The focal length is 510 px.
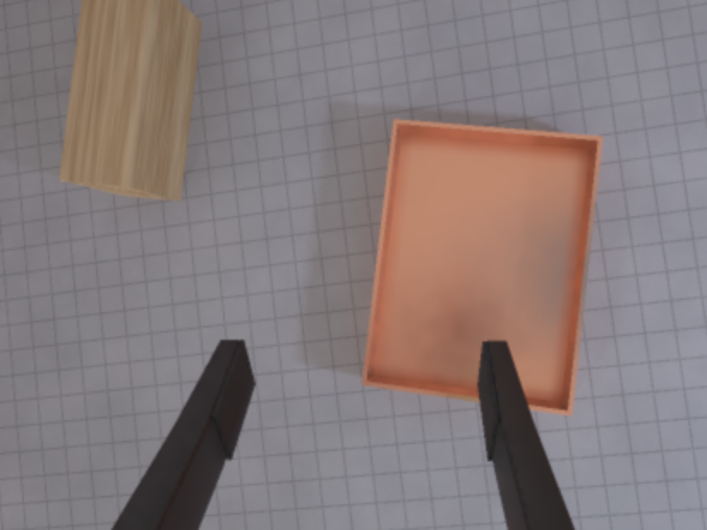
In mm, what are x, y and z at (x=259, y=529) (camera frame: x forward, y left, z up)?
(402, 69, -200)

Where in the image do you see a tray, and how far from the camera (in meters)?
(483, 259), 0.366 meters

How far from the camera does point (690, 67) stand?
340mm

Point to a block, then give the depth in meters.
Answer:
(131, 88), 0.364 meters

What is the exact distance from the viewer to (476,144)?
370mm

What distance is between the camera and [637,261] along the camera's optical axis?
344 mm

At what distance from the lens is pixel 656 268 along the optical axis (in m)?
0.341

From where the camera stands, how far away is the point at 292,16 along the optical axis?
408mm

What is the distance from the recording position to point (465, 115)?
375 mm

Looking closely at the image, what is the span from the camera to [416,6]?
38.6cm

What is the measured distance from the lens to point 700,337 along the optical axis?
333 mm
